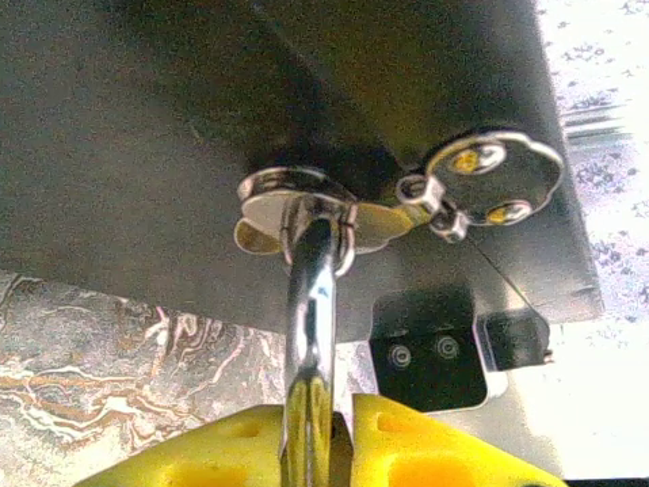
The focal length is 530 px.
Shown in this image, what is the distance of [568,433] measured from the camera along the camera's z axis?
661 mm

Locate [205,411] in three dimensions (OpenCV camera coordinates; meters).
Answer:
(-0.037, 0.052, 0.164)

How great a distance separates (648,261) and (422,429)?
0.732m

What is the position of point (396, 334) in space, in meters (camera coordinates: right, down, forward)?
(0.025, 0.031, 0.185)

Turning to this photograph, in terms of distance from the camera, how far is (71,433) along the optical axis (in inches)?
4.82

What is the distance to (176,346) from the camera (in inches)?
6.09

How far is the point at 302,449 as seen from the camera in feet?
0.210

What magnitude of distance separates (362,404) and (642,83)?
0.773m

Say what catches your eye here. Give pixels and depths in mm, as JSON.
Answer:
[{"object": "key", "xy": [310, 299], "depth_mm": 68}]

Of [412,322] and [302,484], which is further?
[412,322]

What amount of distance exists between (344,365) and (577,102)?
0.661 metres

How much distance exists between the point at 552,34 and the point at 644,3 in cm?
9.5

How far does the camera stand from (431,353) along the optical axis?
0.623 ft

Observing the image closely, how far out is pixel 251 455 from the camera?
0.071 metres

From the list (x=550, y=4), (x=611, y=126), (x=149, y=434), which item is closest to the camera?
(x=149, y=434)

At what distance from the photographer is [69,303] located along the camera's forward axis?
12.4 cm

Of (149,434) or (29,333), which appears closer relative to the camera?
(29,333)

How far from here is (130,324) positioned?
14.0 centimetres
